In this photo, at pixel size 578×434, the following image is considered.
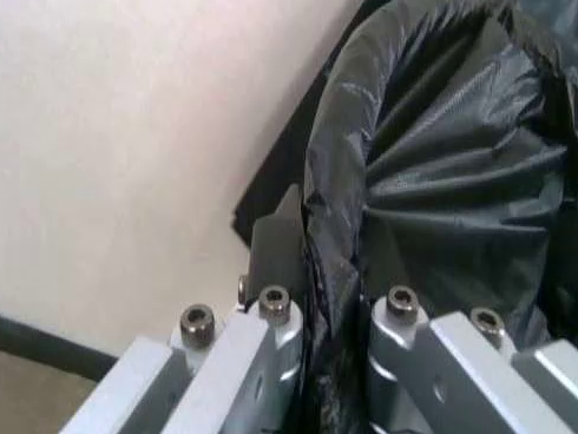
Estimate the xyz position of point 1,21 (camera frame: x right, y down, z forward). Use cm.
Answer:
(-22.6, -11.5, 29.2)

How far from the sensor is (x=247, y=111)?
361mm

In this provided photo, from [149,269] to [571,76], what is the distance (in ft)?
1.395

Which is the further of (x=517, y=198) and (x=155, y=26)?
(x=155, y=26)

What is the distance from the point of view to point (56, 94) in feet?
1.077

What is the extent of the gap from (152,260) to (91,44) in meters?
0.203

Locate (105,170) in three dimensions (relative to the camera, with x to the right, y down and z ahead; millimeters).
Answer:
(-183, -35, 376)

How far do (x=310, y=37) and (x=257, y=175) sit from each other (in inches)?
4.15

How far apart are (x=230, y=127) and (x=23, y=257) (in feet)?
0.885

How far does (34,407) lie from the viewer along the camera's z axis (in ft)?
1.611

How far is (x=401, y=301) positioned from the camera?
91mm

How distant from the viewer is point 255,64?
1.106 feet

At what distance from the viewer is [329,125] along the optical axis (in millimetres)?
115

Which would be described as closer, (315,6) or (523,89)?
(523,89)

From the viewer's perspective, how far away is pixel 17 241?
0.410 meters

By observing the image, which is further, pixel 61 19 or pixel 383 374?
pixel 61 19

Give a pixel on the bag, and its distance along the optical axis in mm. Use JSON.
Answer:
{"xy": [426, 78], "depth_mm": 142}

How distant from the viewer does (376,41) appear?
0.130 metres
